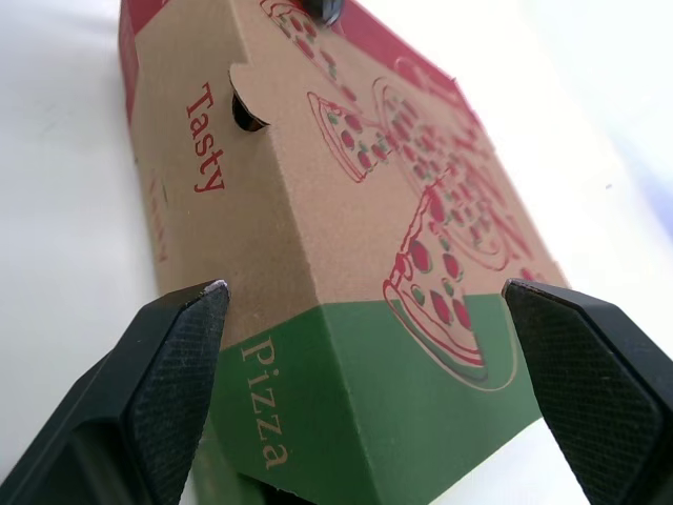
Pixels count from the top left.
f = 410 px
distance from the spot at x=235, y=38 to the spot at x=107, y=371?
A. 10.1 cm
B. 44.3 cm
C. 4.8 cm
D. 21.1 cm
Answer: A
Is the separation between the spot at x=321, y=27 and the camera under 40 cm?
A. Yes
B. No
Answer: A
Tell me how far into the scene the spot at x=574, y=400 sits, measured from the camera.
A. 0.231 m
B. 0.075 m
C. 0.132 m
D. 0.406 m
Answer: B
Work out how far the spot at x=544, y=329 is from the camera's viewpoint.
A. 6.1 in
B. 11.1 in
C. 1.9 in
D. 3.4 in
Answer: D
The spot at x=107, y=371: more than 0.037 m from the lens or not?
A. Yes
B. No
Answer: A
